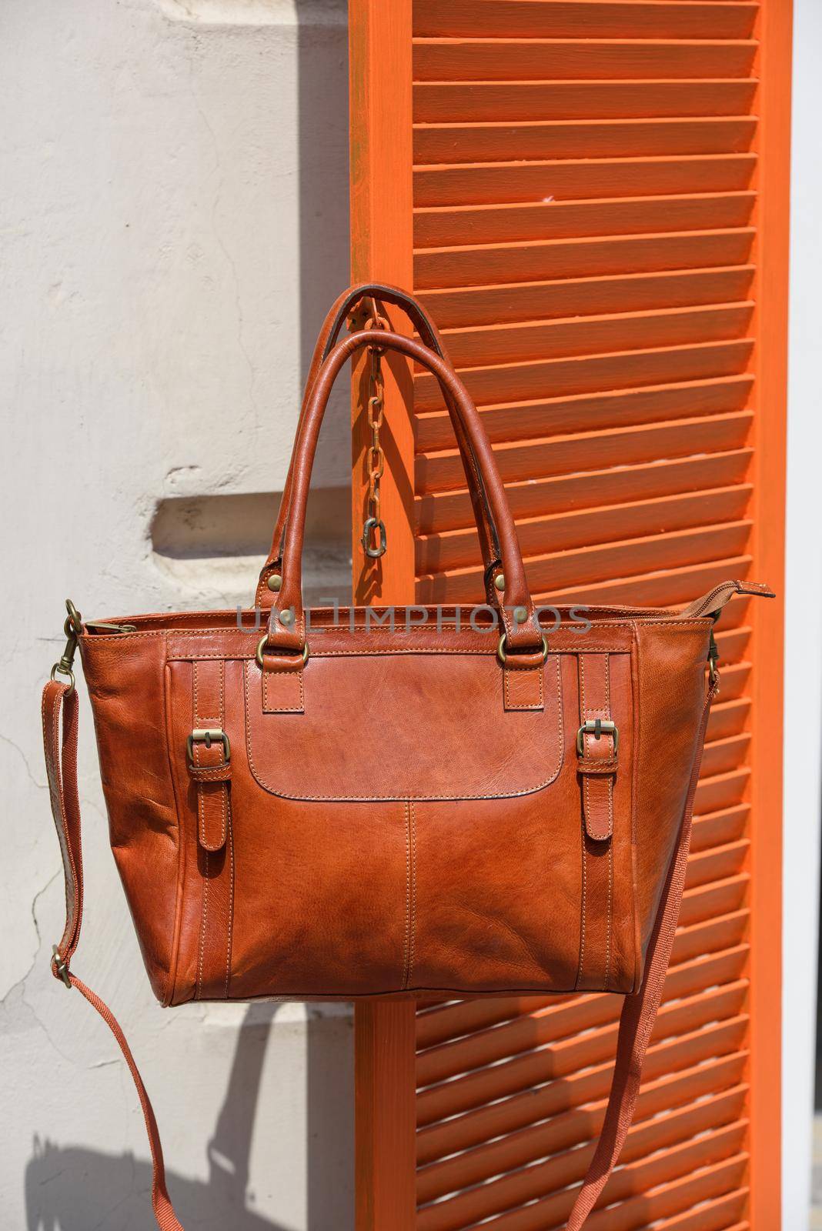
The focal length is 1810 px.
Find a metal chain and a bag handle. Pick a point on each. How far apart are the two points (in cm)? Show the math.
Metal chain: pixel (375, 448), depth: about 122.0 cm
Bag handle: pixel (487, 472), depth: about 113.7 cm
Offset across the image: about 7.5 cm
Depth offset = 122.0 - 113.7 = 8.3 cm
Straight-line distance = sqrt(offset across the image^2 + depth offset^2) = sqrt(7.5^2 + 8.3^2) = 11.2 cm
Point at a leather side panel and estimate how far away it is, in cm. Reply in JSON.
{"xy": [137, 788], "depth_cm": 112.9}
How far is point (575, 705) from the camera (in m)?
1.13
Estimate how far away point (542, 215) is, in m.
1.29
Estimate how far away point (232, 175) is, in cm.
135.9
